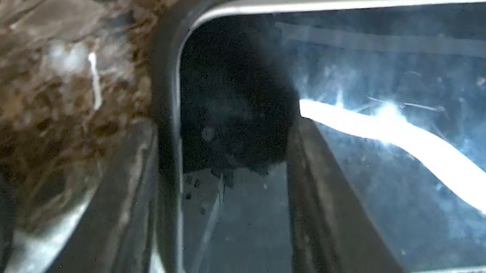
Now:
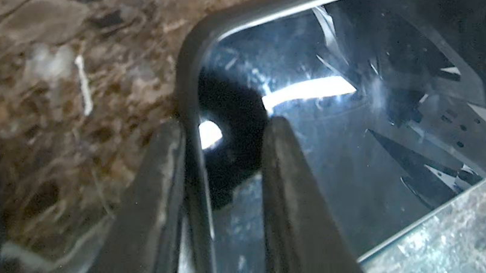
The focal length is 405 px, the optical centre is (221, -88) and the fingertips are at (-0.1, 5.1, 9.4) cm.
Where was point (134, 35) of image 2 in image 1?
[144, 35]
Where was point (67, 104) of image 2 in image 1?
[78, 99]
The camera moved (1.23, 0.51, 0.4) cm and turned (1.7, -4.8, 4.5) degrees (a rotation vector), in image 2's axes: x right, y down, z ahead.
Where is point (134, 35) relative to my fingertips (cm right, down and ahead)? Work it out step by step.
Match in image 1: (144, 35)
Lens distortion: small
Without the rotation = (144, 35) rotated by (-1.7, 4.8, -4.5) degrees = (188, 51)
Disparity in x = 188 - 134 = 54 px
Pixels from centre = 188 - 221 = -33 px
Depth = (focal length * move right - pixels from centre * move ahead) / disparity = (405 * 1.23 - (-33) * 0.4) / 54 = (498.15 - (-13.2)) / 54 = 511.35 / 54 = 9.5 cm
Right of the camera ≈ -2.0 cm
Down from the camera ≈ 2.7 cm
From the fingertips = (right, down, depth) - fingertips = (-2.0, 2.7, 9.5) - (-0.1, 5.1, 9.4) = (-1.9, -2.4, 0.1) cm
Between the fingers? no
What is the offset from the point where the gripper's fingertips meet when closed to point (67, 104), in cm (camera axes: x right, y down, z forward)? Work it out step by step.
Match in image 1: (78, 99)
Lens distortion: small
Without the rotation = (78, 99) rotated by (-1.7, 4.8, -4.5) degrees = (129, 118)
Disparity in x = 129 - 67 = 62 px
Pixels from centre = 129 - 221 = -92 px
Depth = (focal length * move right - pixels from centre * move ahead) / disparity = (405 * 1.23 - (-92) * 0.4) / 62 = (498.15 - (-36.8)) / 62 = 534.95 / 62 = 8.6 cm
Right of the camera ≈ -3.3 cm
Down from the camera ≈ 3.8 cm
From the fingertips = (right, down, depth) - fingertips = (-3.3, 3.8, 8.6) - (-0.1, 5.1, 9.4) = (-3.2, -1.3, -0.8) cm
Between the fingers? maybe
